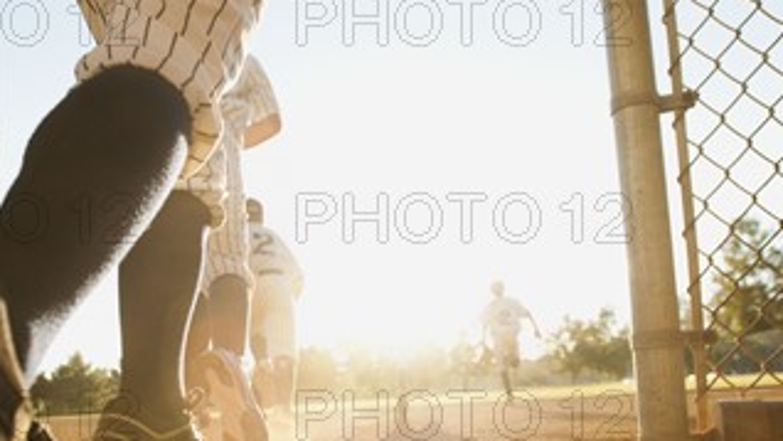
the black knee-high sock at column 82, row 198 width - 5.1 in.
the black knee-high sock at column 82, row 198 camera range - 33.9 in.
